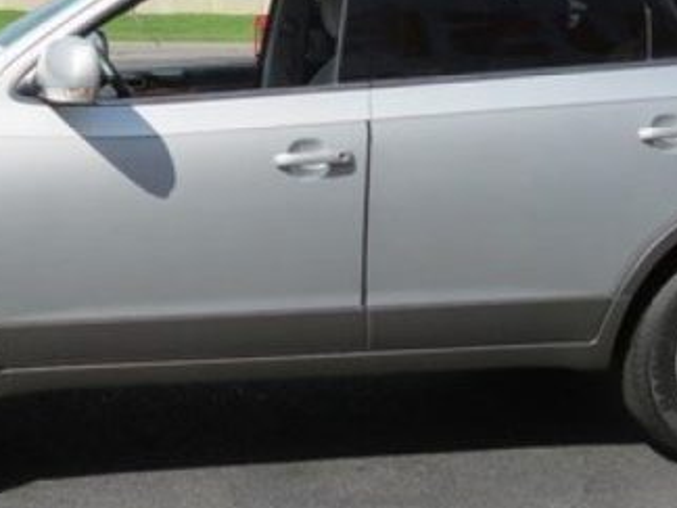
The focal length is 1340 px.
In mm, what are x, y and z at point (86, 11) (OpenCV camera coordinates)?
(-773, -744, 4071)

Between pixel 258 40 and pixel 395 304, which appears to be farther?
pixel 258 40

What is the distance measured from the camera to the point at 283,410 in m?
5.05

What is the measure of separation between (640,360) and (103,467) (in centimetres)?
180

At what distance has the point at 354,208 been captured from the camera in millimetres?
4082

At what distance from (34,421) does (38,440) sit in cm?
20

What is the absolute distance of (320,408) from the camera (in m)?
5.08

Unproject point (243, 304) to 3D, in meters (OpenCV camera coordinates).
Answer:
(-0.29, 0.15, 4.08)

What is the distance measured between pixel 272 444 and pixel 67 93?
1536 millimetres

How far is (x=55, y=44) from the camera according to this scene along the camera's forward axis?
382 cm

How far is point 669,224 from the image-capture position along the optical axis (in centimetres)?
432

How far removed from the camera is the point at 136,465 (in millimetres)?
4499

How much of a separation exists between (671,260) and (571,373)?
120 centimetres

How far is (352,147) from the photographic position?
4059 millimetres

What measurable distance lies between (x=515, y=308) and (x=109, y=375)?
1282 mm

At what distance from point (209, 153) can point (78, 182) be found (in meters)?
0.40

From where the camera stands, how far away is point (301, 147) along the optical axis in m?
4.03

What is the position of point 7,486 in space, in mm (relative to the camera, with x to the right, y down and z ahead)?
(-1059, 740, 4306)

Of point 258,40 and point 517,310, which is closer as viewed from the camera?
point 517,310

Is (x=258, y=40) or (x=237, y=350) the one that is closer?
(x=237, y=350)

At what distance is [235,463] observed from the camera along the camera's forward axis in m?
4.52
